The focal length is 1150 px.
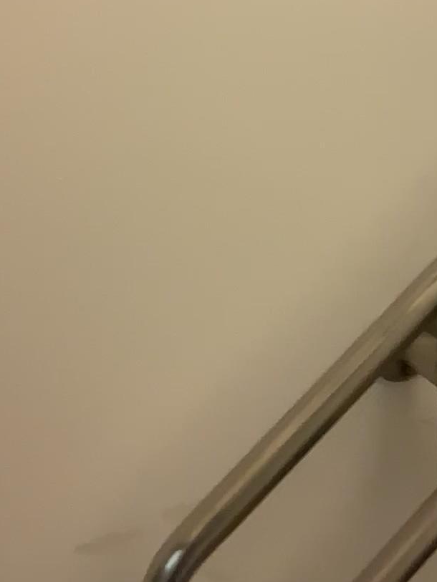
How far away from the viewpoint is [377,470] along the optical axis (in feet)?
3.57

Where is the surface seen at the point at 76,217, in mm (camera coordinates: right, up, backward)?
(-106, 55, -864)

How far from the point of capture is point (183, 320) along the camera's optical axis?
0.94 m

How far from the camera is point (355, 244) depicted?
0.98 meters

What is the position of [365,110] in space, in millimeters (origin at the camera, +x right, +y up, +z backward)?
(122, 148, -937)

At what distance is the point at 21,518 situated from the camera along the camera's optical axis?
940 mm

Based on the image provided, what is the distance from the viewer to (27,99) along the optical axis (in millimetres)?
814

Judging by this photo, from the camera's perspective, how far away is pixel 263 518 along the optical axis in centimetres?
104

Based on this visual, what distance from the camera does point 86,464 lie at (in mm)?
948

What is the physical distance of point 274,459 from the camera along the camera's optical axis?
915 millimetres

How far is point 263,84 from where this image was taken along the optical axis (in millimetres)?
888
